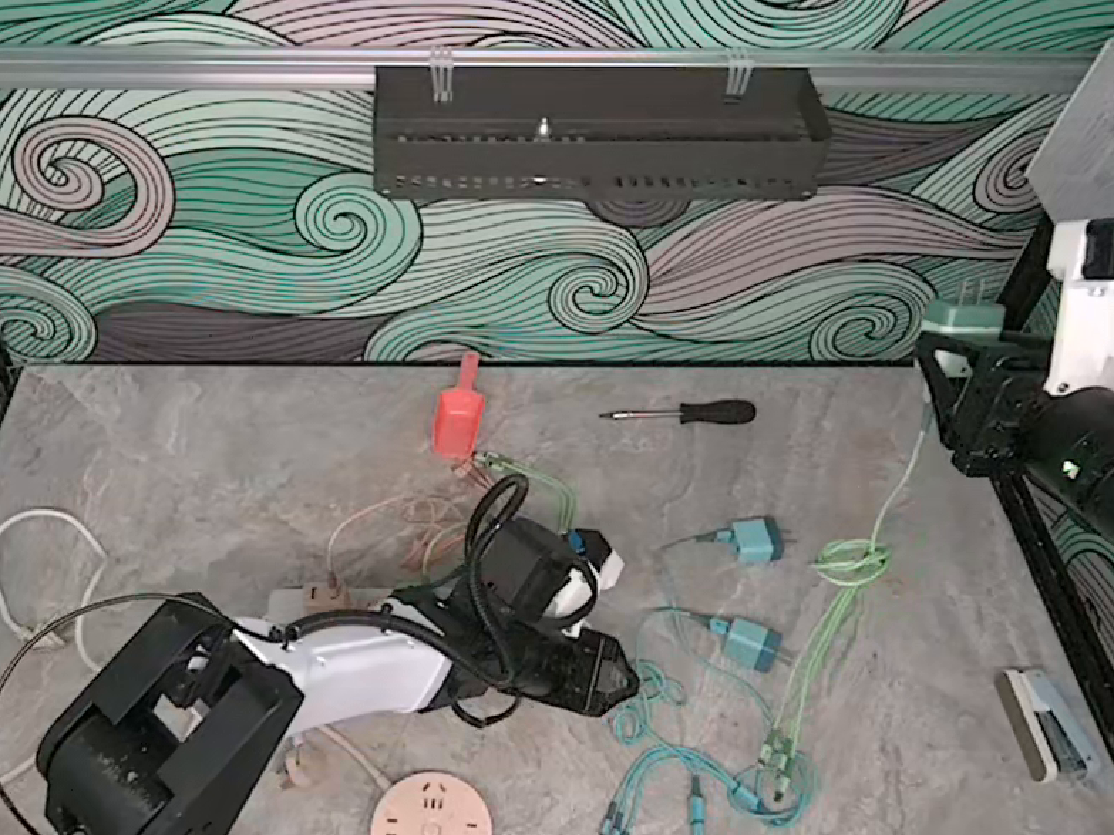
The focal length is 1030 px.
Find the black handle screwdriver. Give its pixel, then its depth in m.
(692, 411), 1.182 m
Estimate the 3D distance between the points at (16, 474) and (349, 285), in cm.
42.2
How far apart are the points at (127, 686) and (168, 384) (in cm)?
74.0
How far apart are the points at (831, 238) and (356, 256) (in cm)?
52.7
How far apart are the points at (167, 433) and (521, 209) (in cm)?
47.0
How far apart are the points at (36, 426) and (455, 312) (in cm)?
49.9
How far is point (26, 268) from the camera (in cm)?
116.9
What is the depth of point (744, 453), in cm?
115.8
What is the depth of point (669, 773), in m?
0.918
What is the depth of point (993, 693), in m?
0.964
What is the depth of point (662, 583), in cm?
103.9
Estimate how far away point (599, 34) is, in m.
0.964
